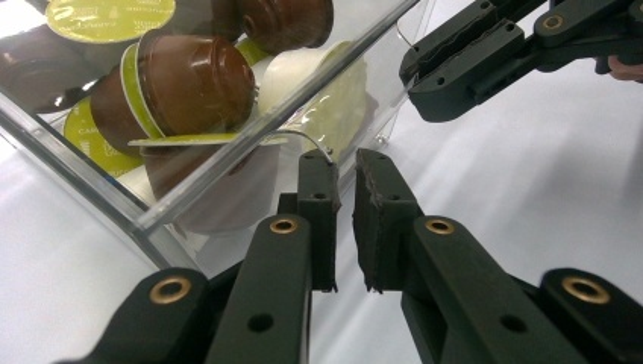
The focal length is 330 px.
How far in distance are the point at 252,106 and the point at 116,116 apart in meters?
0.05

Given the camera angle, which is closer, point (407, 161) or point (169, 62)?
point (169, 62)

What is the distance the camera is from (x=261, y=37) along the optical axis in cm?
16.0

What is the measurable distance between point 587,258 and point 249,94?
0.21 meters

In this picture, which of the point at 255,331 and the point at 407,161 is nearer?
the point at 255,331

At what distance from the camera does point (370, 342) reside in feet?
0.52

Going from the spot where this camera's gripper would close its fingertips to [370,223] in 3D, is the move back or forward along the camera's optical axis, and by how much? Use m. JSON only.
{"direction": "back", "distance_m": 0.026}

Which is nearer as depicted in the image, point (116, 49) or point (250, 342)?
point (250, 342)

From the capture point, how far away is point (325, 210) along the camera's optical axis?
0.08m

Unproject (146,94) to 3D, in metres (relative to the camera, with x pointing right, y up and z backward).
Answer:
(-0.060, 0.030, -0.112)

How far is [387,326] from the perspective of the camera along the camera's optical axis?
16.2 centimetres

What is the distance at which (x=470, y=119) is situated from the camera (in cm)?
24.7

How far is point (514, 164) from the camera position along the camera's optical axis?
0.736 feet

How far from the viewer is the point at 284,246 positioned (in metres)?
0.07

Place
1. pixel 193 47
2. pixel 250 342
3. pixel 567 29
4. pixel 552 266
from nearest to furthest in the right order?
pixel 250 342 → pixel 567 29 → pixel 193 47 → pixel 552 266

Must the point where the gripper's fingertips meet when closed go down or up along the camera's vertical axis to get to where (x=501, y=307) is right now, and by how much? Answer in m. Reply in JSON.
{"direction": "down", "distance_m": 0.023}

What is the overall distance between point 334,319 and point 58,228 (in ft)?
0.52

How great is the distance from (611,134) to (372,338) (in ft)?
0.79

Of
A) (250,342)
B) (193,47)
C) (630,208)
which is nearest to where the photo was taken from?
(250,342)

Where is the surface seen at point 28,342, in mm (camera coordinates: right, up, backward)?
(-134, -73, -150)

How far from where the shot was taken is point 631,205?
210mm

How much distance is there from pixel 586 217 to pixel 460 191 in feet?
0.26

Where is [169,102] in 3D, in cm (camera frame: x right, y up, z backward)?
(-5.3, 2.8, -11.5)

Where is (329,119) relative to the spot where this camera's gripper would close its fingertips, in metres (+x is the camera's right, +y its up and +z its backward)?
(-0.002, 0.017, -0.006)

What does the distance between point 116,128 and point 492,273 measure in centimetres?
13.1

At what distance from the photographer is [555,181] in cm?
21.8

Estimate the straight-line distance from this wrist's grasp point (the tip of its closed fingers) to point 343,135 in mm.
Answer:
20
